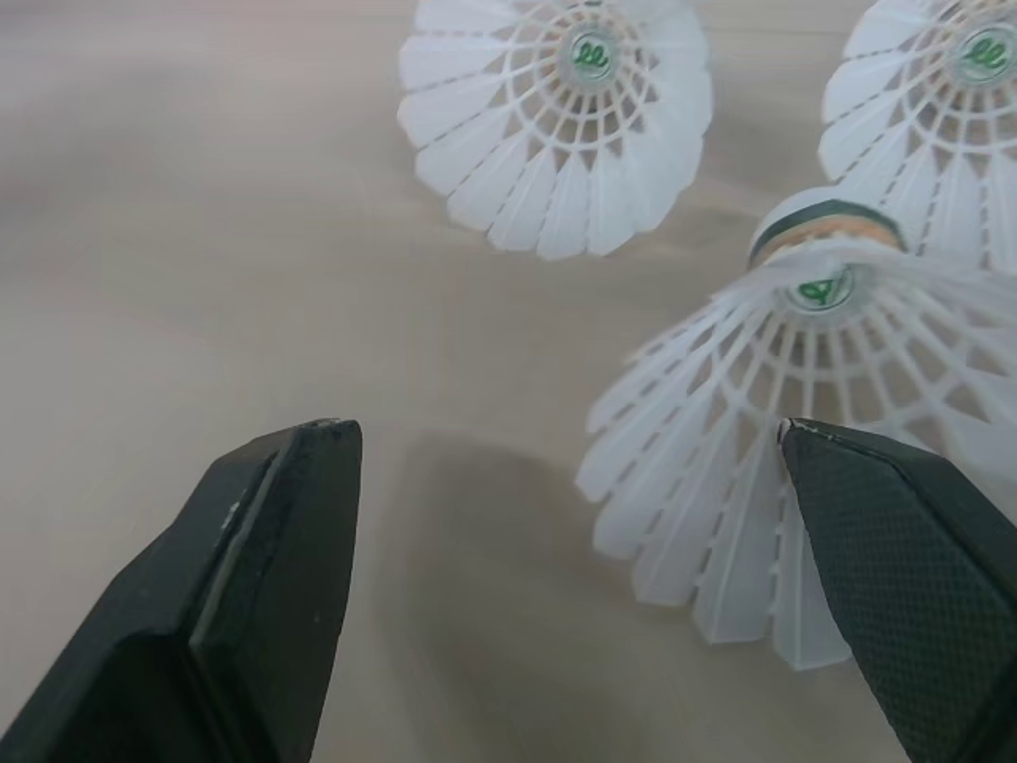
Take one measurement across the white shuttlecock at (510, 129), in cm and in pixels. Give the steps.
Actual span: about 7.1 cm
Edge pixels: (406, 129), (704, 129)
Span in the image = 704 - 406 = 298 px
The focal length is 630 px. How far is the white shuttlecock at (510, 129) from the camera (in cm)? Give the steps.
Distance from the camera = focal length * actual span / span in the image = 630 * 7.1 / 298 = 15.0 cm
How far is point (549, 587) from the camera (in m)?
0.100
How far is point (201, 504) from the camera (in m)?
0.067
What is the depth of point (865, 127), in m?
0.135
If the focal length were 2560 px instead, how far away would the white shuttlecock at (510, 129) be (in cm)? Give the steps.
Distance from the camera = focal length * actual span / span in the image = 2560 * 7.1 / 298 = 61.0 cm
